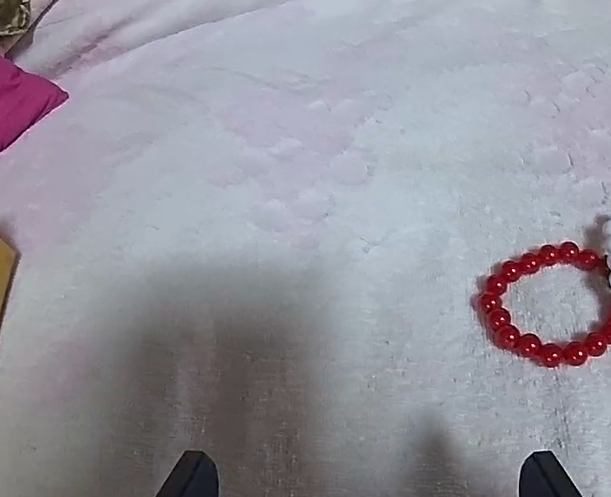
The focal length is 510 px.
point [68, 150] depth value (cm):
33.6
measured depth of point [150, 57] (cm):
41.7
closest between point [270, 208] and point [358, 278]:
point [358, 278]
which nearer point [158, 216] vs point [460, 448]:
point [460, 448]
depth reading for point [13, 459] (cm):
18.6
